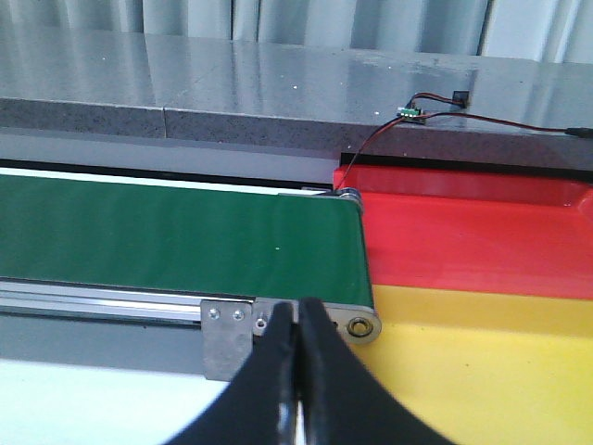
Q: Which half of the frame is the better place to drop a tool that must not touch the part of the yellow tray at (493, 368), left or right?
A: left
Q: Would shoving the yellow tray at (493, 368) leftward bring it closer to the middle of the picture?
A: yes
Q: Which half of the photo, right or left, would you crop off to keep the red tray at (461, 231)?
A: left
